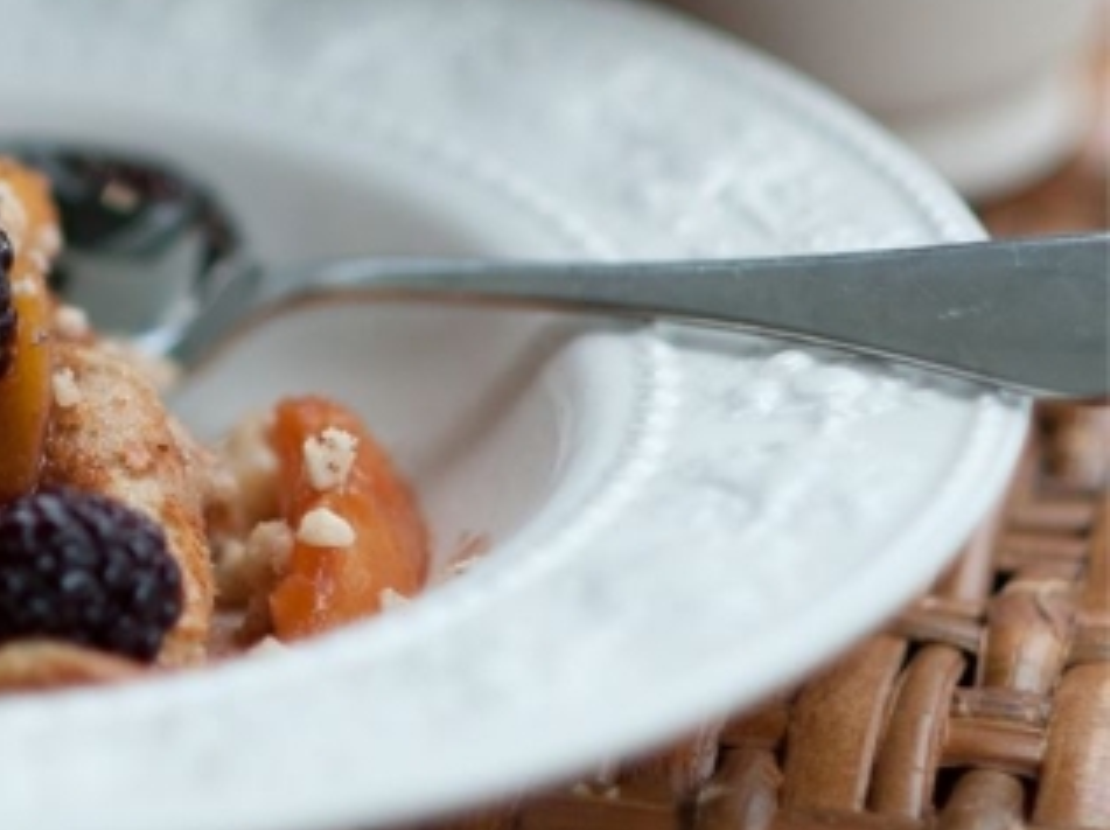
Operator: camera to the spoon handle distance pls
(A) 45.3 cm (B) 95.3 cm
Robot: (A) 45.3 cm
